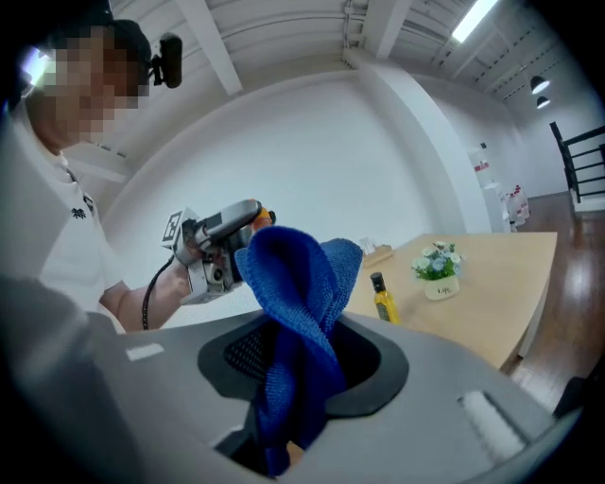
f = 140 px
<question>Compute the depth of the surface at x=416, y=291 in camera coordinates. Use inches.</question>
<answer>Roughly 18.1 inches.</answer>
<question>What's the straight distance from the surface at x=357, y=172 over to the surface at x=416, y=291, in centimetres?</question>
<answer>Roughly 93.4 centimetres.</answer>
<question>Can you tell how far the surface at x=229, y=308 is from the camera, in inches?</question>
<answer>Roughly 38.5 inches.</answer>
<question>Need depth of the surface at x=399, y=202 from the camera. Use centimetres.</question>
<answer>Roughly 103.5 centimetres.</answer>
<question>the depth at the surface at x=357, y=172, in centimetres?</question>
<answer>Roughly 103.3 centimetres.</answer>
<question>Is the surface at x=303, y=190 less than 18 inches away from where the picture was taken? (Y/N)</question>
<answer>N.</answer>
